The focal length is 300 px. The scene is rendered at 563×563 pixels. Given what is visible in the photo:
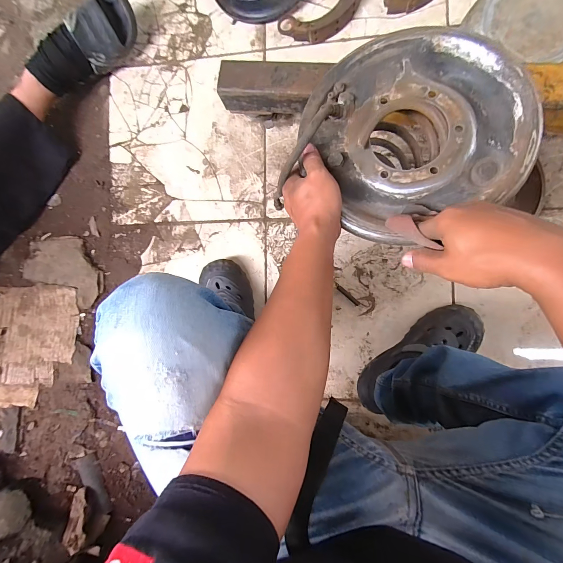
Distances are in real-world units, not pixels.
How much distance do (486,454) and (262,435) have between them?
0.27 m

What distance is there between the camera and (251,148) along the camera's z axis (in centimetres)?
70.3

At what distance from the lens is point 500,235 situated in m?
0.22

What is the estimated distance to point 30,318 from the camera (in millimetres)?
760

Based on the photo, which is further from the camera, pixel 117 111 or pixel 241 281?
pixel 117 111

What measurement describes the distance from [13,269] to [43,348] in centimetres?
22.2

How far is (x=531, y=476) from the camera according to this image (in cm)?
29.6

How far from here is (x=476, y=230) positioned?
0.754 ft

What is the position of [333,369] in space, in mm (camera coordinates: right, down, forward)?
(115, 194, 667)

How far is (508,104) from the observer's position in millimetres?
353

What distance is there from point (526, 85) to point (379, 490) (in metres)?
0.47

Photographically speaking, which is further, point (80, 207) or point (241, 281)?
point (80, 207)

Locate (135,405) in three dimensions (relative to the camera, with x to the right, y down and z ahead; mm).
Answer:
(-116, 98, 240)

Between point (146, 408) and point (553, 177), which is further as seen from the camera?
point (553, 177)

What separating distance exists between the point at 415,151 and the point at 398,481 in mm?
451

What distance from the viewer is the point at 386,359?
1.970 ft

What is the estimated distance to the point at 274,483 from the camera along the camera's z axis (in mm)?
203

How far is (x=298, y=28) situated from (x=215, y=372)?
0.76 meters

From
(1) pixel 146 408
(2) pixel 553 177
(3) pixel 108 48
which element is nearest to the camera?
(1) pixel 146 408

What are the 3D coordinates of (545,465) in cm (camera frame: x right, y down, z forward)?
(26.0, 18.1, 29.8)

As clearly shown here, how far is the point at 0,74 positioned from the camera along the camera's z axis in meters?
0.79

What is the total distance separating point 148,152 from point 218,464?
75.4cm

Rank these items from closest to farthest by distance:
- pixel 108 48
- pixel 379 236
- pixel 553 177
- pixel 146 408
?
pixel 146 408 < pixel 379 236 < pixel 553 177 < pixel 108 48
